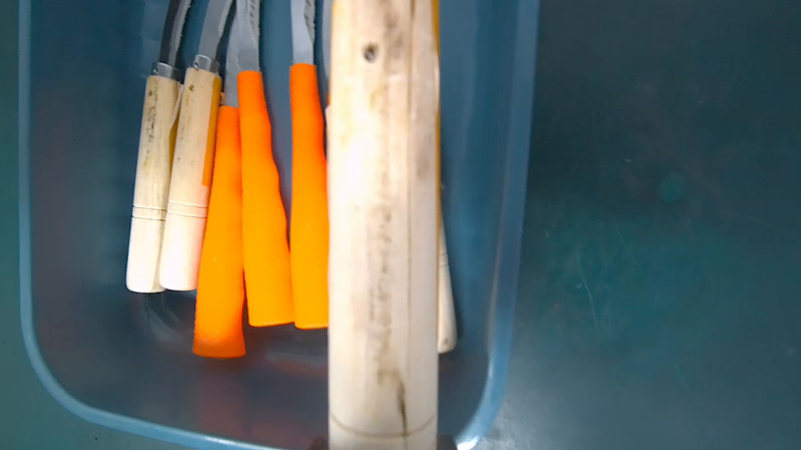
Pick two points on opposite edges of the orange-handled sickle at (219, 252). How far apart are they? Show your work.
Physical size ~ 14.4 cm
Opposite edges: (219, 109), (219, 357)
Size in pixels = 357 - 109 = 248 px
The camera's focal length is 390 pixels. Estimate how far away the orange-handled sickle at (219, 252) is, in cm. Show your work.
Distance = focal length * physical size / size in pixels = 390 * 14.4 / 248 = 22.6 cm
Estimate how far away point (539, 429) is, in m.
0.223
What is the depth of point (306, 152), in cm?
22.5
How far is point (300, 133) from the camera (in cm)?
22.7
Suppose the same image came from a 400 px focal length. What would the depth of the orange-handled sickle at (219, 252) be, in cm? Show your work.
Distance = focal length * physical size / size in pixels = 400 * 14.4 / 248 = 23.2 cm
